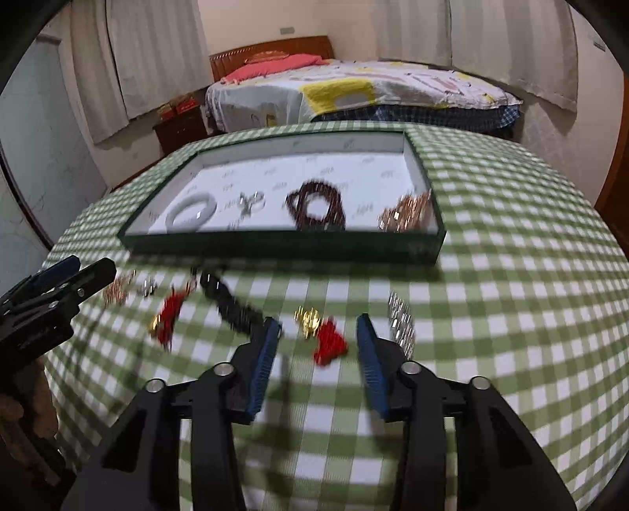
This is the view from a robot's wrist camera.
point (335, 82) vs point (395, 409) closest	point (395, 409)
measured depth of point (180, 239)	19 cm
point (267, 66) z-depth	154 cm
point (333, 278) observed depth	17 cm
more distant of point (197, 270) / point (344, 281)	point (197, 270)
